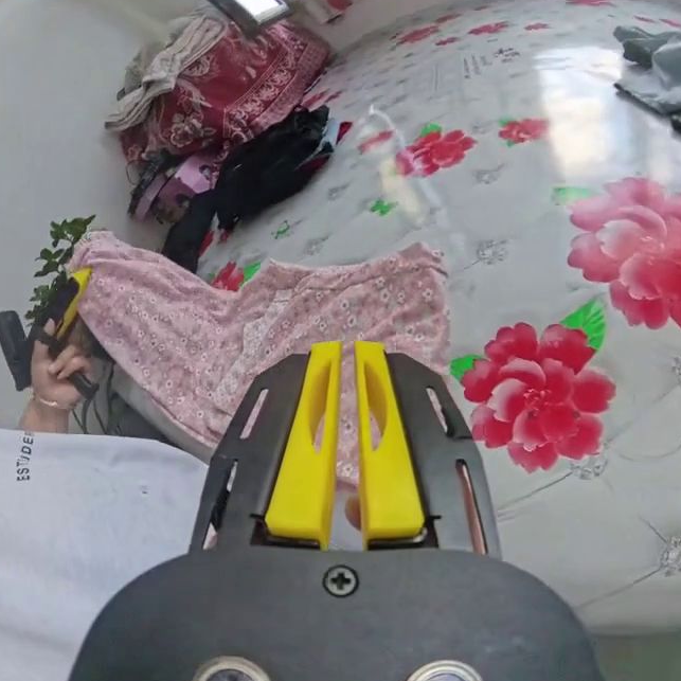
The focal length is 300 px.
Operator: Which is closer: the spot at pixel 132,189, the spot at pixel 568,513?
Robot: The spot at pixel 568,513
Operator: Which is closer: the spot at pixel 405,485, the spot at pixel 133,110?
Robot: The spot at pixel 405,485
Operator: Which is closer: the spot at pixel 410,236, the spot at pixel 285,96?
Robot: The spot at pixel 410,236
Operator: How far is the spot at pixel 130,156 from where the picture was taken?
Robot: 111.1 cm
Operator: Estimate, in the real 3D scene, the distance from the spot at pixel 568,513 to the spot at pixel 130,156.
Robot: 189.3 cm
